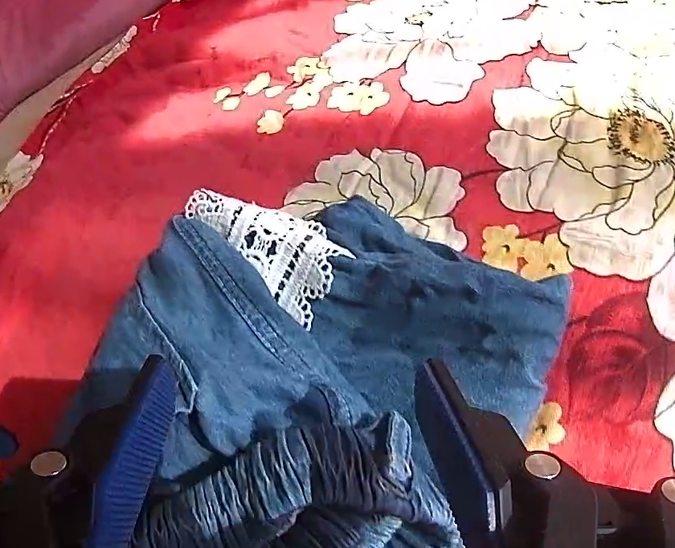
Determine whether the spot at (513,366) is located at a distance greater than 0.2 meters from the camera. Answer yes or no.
No.
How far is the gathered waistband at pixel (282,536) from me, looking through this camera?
I'd estimate 13.3 centimeters.
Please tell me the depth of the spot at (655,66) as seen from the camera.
24.0 centimeters, roughly.
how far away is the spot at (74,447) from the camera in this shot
8.0 centimeters.
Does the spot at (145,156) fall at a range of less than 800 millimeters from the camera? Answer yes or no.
Yes.
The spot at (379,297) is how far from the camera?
Roughly 18.5 centimeters from the viewpoint.
